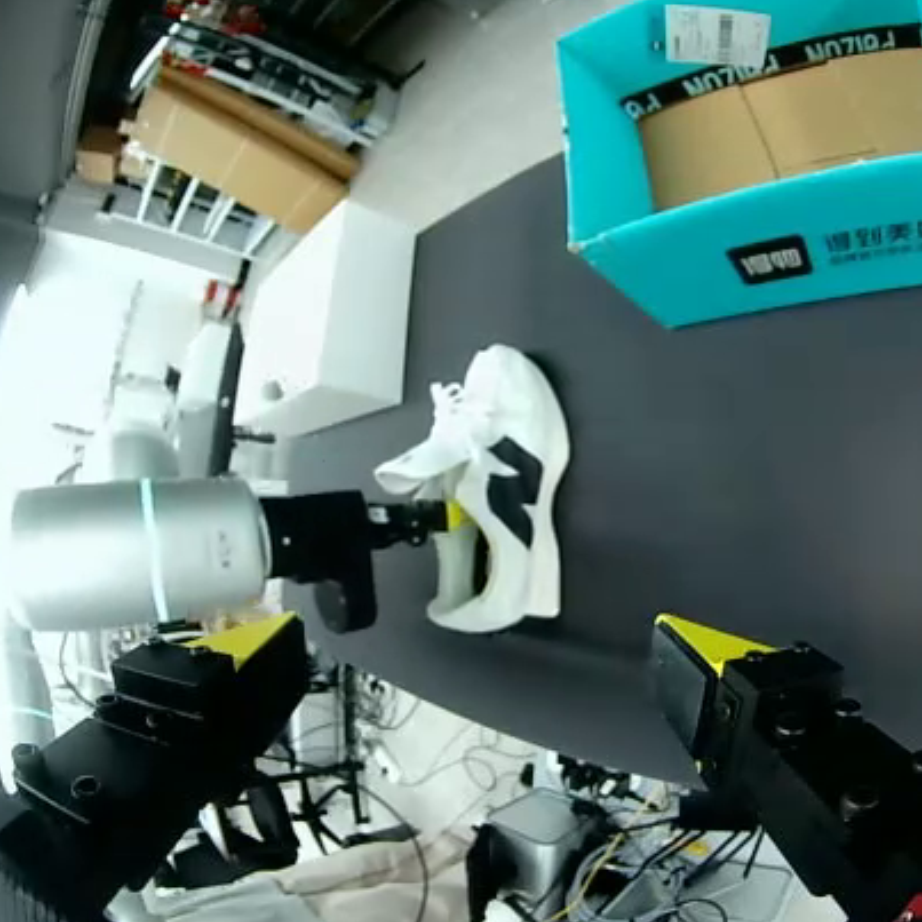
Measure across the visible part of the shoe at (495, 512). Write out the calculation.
True span ≈ 24.2 cm
Edge pixels: (447, 388), (535, 616)
Span in pixels = sqrt((535 - 447)^2 + (616 - 388)^2) = 244 px
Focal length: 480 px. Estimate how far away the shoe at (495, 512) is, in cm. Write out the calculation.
Depth = focal length * true span / span in pixels = 480 * 24.2 / 244 = 47.6 cm
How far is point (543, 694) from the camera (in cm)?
44.5
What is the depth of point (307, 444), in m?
0.908
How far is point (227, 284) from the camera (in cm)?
465.0
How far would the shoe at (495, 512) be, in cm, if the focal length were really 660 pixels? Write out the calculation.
Depth = focal length * true span / span in pixels = 660 * 24.2 / 244 = 65.5 cm
